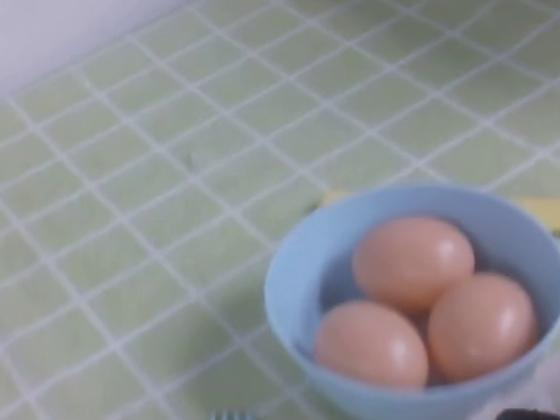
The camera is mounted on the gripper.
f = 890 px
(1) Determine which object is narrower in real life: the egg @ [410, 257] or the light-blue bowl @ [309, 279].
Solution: The egg.
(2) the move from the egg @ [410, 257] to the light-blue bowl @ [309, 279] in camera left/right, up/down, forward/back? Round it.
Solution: 4 centimeters to the left, 1 centimeter down, 2 centimeters forward.
